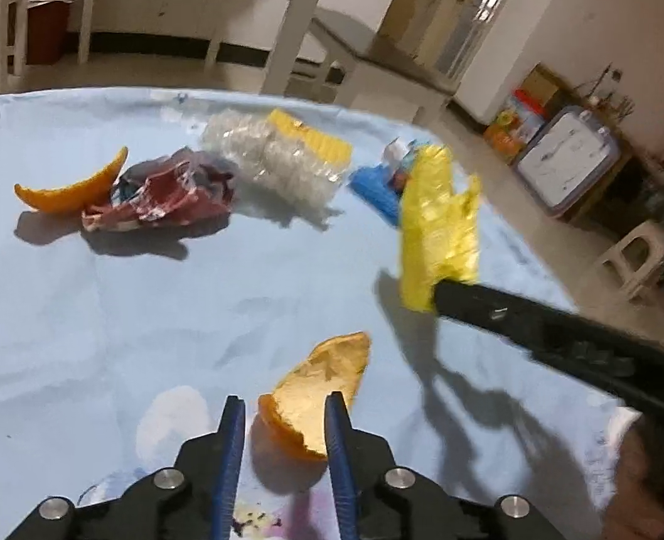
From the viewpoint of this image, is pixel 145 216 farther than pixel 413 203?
No

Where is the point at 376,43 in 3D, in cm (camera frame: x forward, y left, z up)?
(110.8, -16.6, 74.3)

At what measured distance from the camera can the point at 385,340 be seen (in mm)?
208

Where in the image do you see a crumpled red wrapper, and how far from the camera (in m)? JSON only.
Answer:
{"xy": [164, 194], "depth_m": 0.181}

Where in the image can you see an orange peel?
[321,395]

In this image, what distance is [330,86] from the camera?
196.9 centimetres

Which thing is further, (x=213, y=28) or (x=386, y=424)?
(x=213, y=28)

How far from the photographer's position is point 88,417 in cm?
12.1

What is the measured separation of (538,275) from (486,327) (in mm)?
213

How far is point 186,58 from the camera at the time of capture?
62.15 inches

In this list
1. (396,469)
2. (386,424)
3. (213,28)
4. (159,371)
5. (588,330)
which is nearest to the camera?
(396,469)

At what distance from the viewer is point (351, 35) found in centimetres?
104.3

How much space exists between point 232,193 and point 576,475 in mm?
294

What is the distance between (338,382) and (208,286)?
0.083 meters

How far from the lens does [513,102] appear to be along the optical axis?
7.647ft

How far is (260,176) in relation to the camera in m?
0.230

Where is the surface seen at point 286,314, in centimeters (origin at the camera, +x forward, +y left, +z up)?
(19.5, 2.3, -2.2)

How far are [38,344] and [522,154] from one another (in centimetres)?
274.9

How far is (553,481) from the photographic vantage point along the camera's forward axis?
18.2 centimetres

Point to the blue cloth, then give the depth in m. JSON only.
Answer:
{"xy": [32, 345], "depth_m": 0.126}
